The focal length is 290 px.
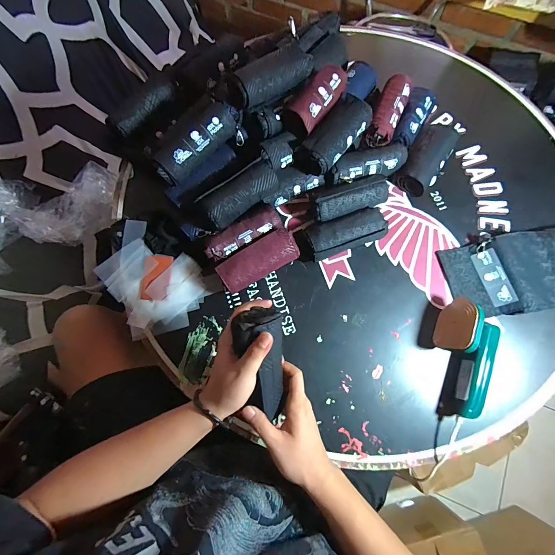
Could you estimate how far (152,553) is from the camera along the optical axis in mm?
243

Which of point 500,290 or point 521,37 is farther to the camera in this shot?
point 521,37

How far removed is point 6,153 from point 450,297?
4.165 ft

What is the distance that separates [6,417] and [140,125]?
865 mm

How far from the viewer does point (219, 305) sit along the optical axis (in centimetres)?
54.3

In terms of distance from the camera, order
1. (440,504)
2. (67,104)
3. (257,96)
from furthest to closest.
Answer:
(67,104) → (440,504) → (257,96)

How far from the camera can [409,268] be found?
560 millimetres

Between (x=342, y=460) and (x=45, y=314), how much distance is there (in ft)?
2.881

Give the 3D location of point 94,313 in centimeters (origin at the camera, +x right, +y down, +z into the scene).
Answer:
(-40.7, 8.0, 64.5)

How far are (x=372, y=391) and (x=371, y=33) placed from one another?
34.04 inches

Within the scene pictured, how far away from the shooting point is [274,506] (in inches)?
14.05

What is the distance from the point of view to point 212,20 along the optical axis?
1.300m

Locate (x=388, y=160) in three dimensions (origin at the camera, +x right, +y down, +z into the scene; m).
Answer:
(0.217, -0.227, 0.565)

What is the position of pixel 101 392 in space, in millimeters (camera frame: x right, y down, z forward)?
(-312, 203, 512)

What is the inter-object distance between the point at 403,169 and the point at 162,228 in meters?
0.489

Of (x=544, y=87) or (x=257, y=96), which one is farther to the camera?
(x=544, y=87)

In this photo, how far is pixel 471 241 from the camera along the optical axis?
22.17 inches

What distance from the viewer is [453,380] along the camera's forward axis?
1.610ft

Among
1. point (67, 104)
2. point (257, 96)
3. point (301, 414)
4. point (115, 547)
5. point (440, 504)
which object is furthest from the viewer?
point (67, 104)

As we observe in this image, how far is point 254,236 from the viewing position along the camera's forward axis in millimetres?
528

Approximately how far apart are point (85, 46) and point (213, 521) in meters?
1.380

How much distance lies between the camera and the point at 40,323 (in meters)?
0.835

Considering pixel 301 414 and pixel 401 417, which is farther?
pixel 401 417
